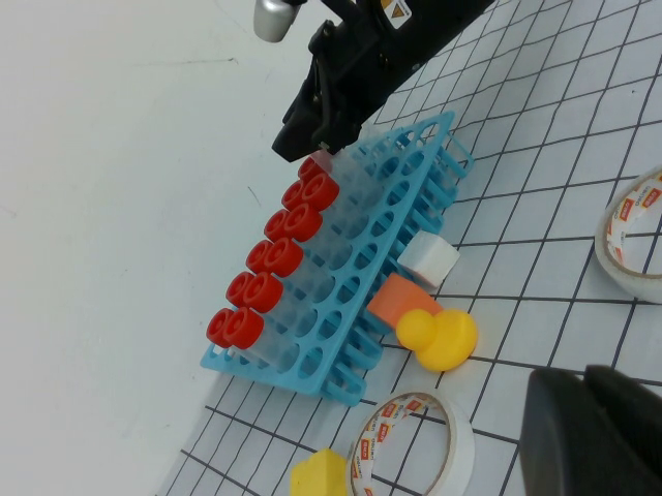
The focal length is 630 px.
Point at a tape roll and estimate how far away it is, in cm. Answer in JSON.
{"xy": [451, 479], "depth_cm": 35.9}
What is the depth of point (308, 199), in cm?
50.1
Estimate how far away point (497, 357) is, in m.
0.406
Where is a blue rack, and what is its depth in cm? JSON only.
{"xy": [410, 159], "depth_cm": 54.5}
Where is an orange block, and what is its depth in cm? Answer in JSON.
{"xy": [400, 295], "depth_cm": 45.7}
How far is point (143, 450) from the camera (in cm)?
62.3
